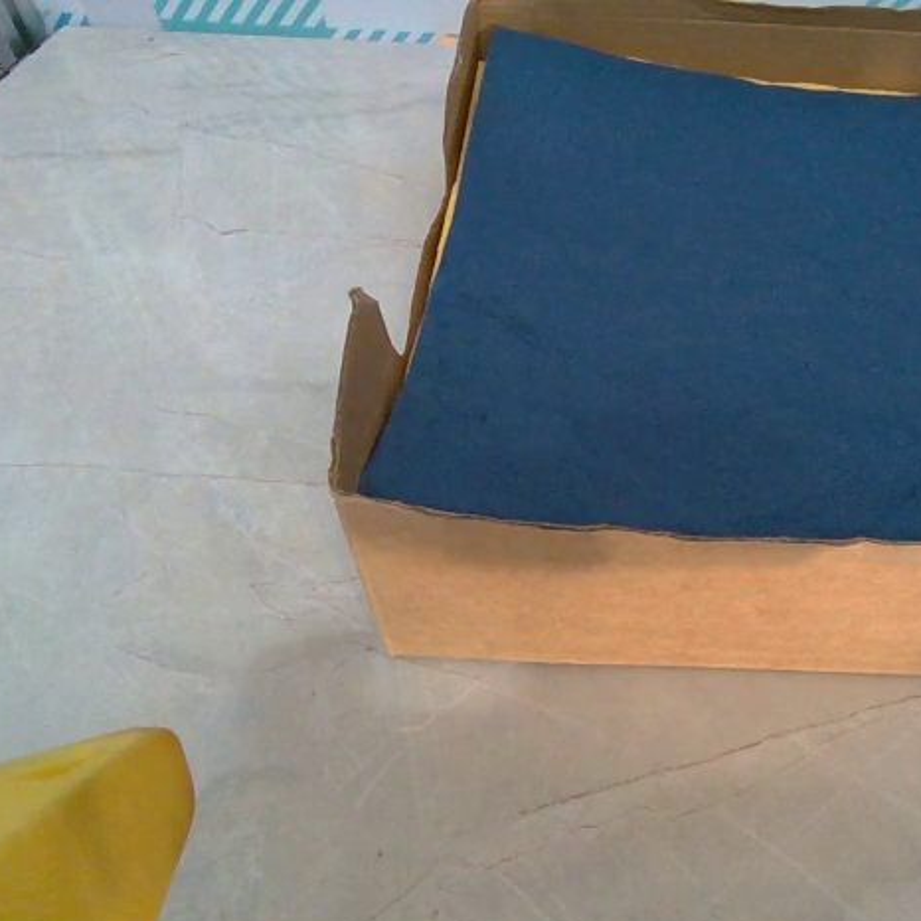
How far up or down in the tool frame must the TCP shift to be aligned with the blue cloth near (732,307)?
2.5 centimeters up
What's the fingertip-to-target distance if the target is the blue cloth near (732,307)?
13.3 centimeters
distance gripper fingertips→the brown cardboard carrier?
5.1 centimeters
